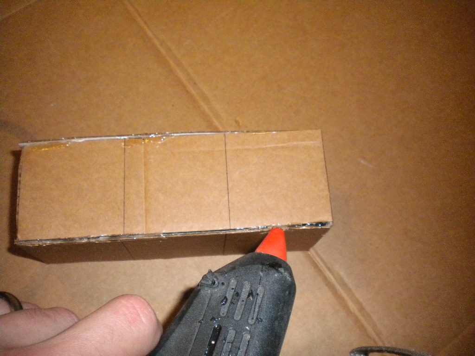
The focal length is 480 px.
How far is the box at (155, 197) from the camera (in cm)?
27.6
